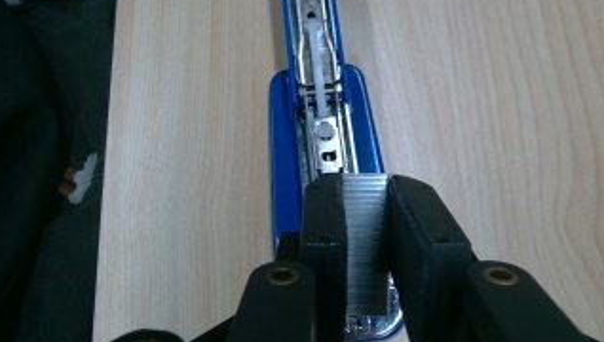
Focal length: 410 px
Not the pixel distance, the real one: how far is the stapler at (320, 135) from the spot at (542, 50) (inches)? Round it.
It comes to 6 inches.

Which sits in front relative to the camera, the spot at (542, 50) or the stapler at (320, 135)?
The stapler at (320, 135) is nearer the lens.

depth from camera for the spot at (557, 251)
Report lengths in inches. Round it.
Maybe 7 inches.

